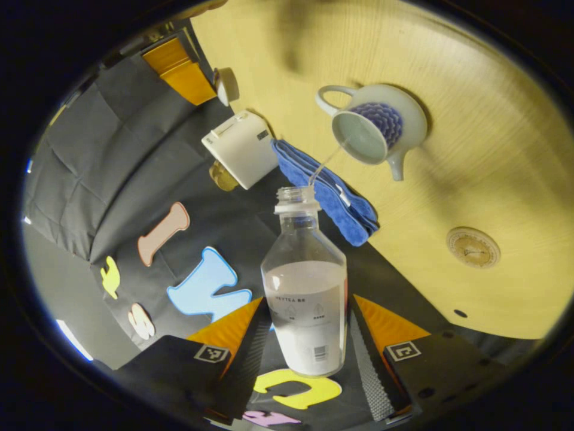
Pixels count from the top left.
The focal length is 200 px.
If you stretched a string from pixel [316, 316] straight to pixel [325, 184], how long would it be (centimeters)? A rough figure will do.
Roughly 38 cm
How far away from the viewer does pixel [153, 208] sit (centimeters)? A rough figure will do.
Roughly 54 cm
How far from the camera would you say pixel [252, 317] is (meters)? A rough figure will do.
Roughly 0.11 m
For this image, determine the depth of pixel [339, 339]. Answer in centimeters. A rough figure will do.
Roughly 11 cm
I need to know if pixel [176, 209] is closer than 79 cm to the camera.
Yes
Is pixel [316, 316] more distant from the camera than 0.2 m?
No
